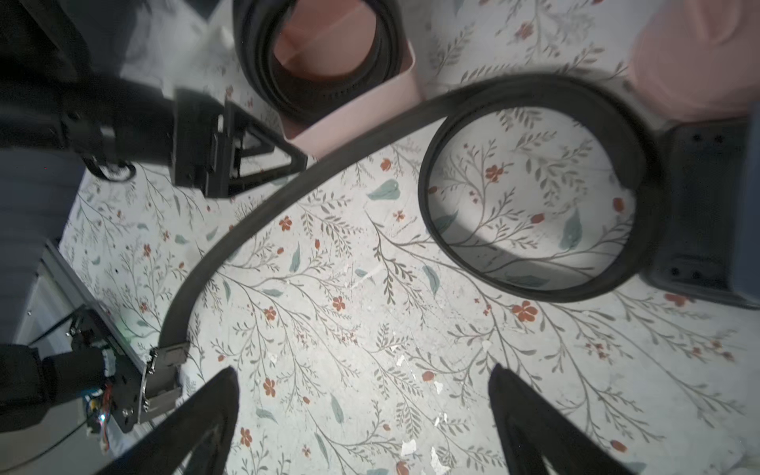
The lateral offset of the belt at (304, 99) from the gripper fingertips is 59 mm left.
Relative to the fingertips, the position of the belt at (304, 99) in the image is higher.
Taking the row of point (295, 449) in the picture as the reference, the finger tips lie above it.
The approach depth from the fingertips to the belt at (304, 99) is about 198 mm.
